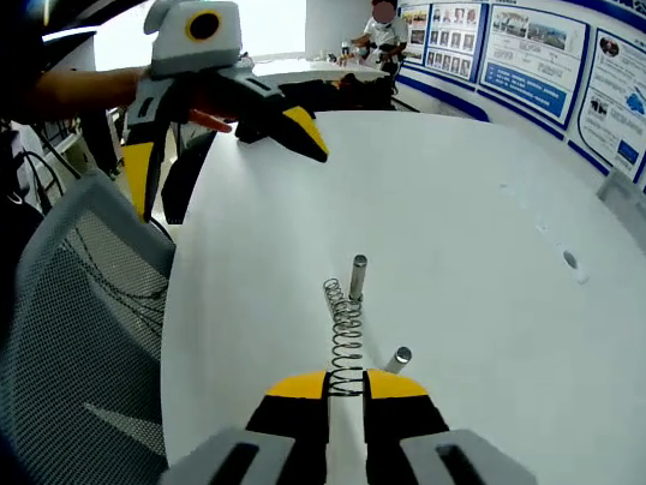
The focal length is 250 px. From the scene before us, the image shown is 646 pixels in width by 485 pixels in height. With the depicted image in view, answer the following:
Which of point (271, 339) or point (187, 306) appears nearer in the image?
point (271, 339)

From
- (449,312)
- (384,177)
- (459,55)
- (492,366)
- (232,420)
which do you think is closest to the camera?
(232,420)

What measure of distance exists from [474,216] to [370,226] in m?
0.178

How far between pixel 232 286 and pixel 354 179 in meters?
0.263

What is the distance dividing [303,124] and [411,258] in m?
0.199

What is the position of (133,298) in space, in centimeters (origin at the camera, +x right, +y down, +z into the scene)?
(-23.2, 6.3, 24.0)

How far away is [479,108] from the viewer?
6.955 feet

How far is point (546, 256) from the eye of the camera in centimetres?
28.4

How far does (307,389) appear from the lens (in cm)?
8.4

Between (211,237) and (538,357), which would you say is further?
(211,237)

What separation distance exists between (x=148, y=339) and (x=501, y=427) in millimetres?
381

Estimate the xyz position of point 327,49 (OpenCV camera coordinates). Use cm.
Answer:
(-2.1, -325.3, 337.9)

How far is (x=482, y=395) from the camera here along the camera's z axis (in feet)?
0.543

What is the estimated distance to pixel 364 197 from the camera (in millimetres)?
375

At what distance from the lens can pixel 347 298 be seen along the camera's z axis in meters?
0.250

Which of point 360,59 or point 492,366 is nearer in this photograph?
point 492,366

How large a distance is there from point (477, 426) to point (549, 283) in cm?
23.7

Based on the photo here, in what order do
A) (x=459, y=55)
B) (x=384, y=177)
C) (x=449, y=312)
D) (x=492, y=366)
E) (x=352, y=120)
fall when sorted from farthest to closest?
(x=459, y=55) → (x=352, y=120) → (x=384, y=177) → (x=449, y=312) → (x=492, y=366)

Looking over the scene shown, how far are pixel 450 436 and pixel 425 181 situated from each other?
42.6 cm

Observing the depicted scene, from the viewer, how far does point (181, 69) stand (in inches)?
5.61

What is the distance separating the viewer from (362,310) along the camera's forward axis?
0.239 metres

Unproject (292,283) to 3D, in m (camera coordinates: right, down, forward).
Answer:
(-0.033, 0.043, 0.263)

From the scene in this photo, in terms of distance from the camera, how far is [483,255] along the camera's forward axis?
288 mm
